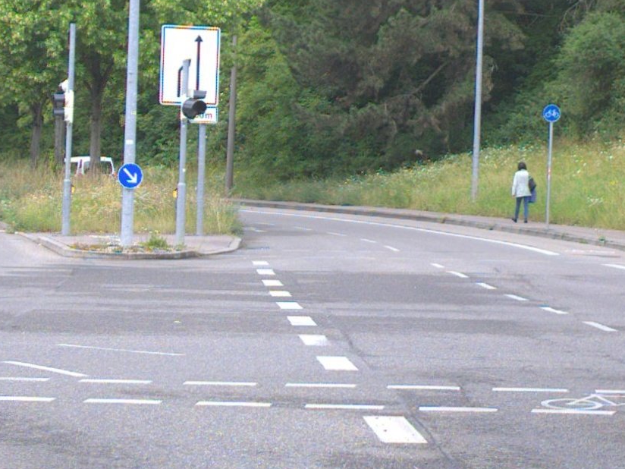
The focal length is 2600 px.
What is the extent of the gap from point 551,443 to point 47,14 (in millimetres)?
46973

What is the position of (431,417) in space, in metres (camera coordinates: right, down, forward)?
(0.71, 1.09, 15.59)

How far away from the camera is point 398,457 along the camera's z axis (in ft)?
44.1

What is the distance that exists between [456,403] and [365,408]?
70 cm

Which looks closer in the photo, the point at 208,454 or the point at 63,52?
the point at 208,454

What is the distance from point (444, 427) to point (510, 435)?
49 cm

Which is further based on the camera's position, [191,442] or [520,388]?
[520,388]

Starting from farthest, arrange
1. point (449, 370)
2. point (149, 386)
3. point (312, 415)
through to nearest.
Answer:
point (449, 370), point (149, 386), point (312, 415)

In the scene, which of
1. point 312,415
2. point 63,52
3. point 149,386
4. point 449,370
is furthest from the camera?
point 63,52

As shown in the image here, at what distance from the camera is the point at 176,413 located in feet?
51.5

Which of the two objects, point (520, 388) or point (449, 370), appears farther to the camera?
point (449, 370)

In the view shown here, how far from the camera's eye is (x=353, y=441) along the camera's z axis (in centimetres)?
1429

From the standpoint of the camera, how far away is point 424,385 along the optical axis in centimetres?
1813

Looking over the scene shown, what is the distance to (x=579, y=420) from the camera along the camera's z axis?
15.8 metres

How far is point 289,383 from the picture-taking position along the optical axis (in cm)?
1830

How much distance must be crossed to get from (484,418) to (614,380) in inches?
136

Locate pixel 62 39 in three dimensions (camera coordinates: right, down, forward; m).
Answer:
(-5.90, -4.56, 61.19)

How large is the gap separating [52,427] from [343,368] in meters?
5.45

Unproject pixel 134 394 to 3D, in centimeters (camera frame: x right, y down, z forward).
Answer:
(-116, 103, 1690)

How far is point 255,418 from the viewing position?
15441 millimetres

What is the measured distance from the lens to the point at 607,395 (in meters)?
17.6

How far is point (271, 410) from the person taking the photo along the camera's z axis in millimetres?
16046

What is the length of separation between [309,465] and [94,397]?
3.99 meters
